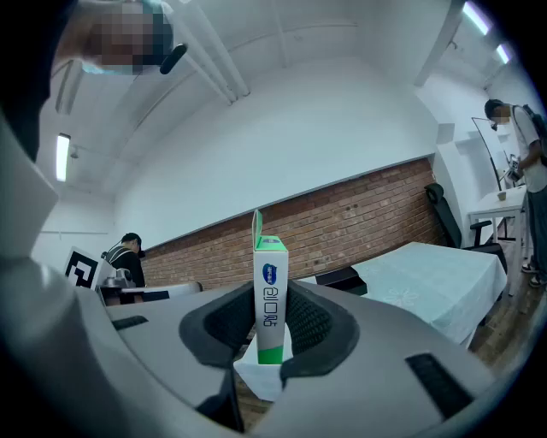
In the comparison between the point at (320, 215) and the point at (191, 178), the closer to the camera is the point at (320, 215).
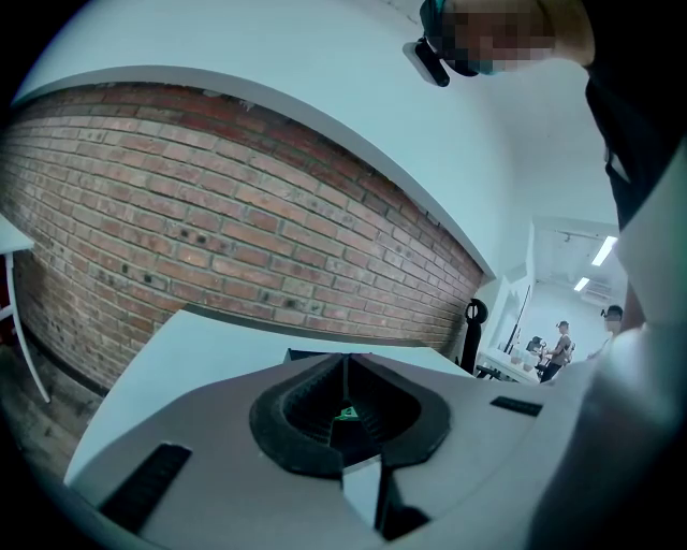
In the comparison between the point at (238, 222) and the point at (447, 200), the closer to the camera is the point at (238, 222).
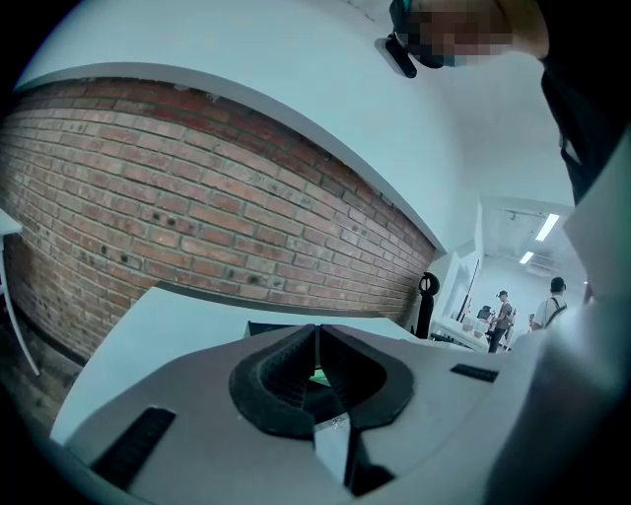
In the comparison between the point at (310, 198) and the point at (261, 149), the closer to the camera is the point at (261, 149).
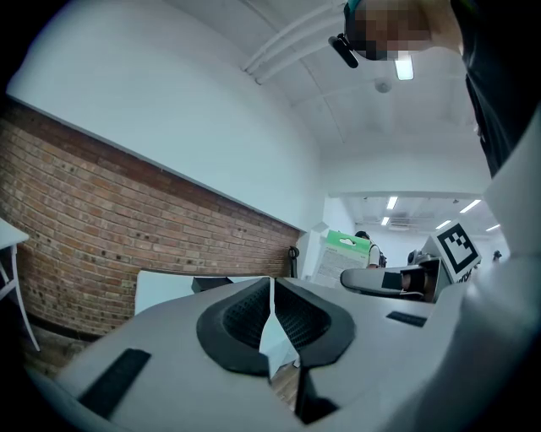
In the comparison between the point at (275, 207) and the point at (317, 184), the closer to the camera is the point at (275, 207).
